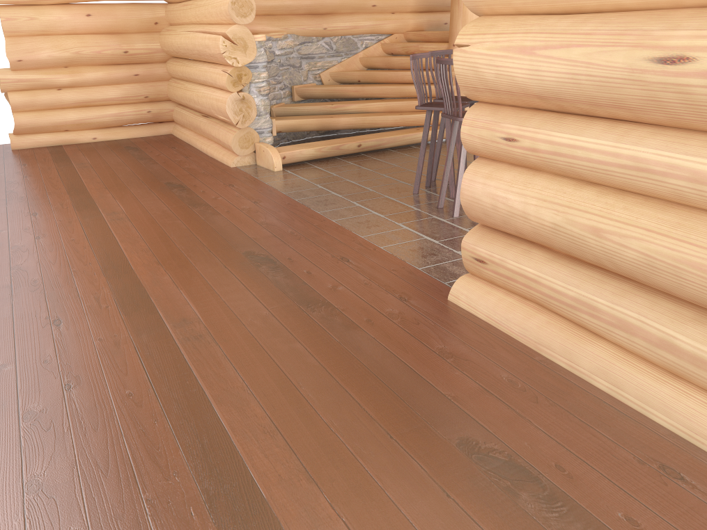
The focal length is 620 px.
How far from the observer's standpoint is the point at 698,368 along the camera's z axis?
8.16 feet

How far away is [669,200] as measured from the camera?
2560mm

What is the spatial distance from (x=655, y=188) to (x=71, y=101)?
8.89 meters

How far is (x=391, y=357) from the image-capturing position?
318cm

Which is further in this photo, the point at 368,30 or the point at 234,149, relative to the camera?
the point at 368,30

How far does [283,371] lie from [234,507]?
0.93m

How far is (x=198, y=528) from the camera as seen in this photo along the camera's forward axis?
84.1 inches

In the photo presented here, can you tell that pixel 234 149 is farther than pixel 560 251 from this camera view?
Yes

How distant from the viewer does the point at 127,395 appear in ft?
9.60

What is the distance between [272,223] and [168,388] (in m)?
2.60

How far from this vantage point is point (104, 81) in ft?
30.7

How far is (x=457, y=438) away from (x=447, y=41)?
7.51 m

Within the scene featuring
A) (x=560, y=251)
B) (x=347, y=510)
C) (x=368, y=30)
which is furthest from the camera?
(x=368, y=30)

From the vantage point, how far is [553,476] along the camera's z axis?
7.65 feet

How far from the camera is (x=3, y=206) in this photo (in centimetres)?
617

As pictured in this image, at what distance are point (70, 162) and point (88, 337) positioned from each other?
543 centimetres

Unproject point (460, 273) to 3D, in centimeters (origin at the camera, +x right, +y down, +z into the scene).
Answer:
(73, 6, 420)

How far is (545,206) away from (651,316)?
72 cm

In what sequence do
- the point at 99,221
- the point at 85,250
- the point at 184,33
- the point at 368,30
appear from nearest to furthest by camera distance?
the point at 85,250 < the point at 99,221 < the point at 184,33 < the point at 368,30

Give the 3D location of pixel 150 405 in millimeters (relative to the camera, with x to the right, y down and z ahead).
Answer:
(-932, 648, 2841)

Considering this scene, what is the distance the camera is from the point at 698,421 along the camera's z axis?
2.47 meters

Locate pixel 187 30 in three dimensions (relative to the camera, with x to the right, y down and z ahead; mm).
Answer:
(-2207, -3117, 8192)

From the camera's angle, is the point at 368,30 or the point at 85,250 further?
the point at 368,30
